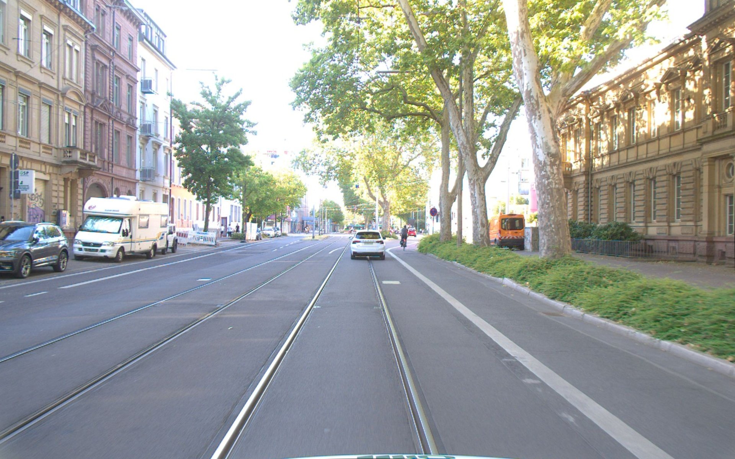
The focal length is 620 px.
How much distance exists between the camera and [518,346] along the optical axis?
8.22 m

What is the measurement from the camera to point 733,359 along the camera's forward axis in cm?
714

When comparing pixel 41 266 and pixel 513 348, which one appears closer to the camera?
pixel 513 348

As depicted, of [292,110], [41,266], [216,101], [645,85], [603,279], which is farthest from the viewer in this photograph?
[216,101]

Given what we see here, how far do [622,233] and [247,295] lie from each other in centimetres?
2645

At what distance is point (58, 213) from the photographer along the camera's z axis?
34.3 meters

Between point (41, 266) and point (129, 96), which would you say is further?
point (129, 96)

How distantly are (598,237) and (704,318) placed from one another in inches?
1009

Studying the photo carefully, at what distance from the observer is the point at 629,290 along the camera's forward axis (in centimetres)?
1072

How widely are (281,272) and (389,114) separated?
22410 millimetres

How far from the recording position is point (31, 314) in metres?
10.6

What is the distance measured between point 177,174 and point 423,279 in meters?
46.0

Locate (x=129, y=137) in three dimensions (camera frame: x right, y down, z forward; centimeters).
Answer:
(-1855, -635, 4690)

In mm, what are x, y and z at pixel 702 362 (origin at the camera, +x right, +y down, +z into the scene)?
(3958, 1567, 7431)

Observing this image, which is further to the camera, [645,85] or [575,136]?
[575,136]

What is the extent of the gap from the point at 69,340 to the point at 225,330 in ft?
6.65

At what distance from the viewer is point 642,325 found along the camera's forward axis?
9.62 metres

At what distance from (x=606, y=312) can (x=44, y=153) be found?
31375 millimetres

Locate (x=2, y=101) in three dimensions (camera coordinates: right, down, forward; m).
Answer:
(-17.50, -5.57, 29.14)

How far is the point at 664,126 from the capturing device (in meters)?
32.4

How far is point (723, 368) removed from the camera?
7103 mm

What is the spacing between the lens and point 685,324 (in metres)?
8.56

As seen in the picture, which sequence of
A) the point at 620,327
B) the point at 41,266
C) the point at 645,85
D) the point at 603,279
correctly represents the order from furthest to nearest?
the point at 645,85 → the point at 41,266 → the point at 603,279 → the point at 620,327
